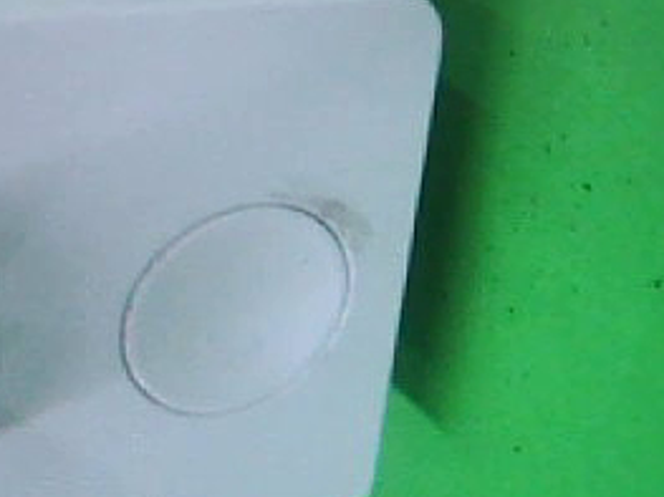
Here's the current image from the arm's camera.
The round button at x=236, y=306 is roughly 34 millimetres across.
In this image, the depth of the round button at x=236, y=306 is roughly 176 millimetres.
